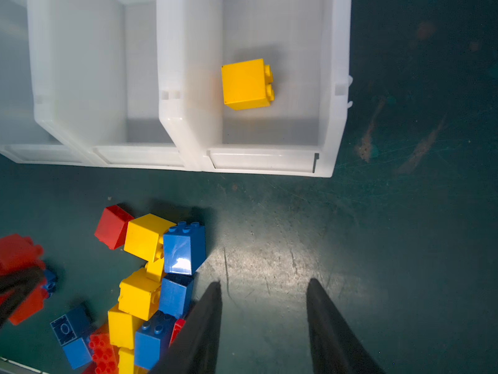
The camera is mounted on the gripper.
If I poke the yellow brick at <124, 323> on its right side, will it slide toward the centre of the photo?

no

Would you agree or disagree that, from the camera's view, the blue lego at <184, 246> is not on the gripper's right?

agree

